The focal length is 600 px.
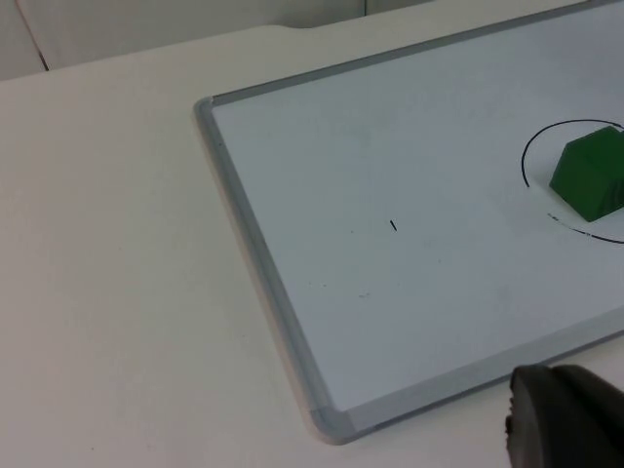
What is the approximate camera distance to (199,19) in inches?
27.69

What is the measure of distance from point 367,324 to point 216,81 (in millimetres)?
352

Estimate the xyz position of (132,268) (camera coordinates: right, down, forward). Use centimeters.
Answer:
(-15.0, 2.0, 49.0)

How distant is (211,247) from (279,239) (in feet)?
0.189

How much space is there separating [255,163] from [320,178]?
0.065 metres

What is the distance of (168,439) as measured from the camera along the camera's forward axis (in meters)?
0.395

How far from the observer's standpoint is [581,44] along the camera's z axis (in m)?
0.670

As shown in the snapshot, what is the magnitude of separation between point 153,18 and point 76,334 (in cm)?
39.9

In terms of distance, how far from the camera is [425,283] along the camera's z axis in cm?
46.6

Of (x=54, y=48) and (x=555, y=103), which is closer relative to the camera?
(x=555, y=103)

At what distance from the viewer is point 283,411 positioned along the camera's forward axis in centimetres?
40.4

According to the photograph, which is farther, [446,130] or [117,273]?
[446,130]

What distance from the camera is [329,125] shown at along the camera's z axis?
0.595 metres

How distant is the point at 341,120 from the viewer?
600 millimetres

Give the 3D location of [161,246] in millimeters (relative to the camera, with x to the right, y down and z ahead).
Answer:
(-130, 2, 505)

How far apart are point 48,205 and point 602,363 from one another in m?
0.470

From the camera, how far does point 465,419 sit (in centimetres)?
39.6

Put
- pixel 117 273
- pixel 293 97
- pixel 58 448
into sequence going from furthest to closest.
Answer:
pixel 293 97 > pixel 117 273 > pixel 58 448

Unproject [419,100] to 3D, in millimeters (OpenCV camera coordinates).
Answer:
(106, -147, 615)

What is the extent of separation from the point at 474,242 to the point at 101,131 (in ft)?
1.252

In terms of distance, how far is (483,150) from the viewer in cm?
56.2

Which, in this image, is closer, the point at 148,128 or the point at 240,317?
the point at 240,317

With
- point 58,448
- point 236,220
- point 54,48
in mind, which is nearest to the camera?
point 58,448
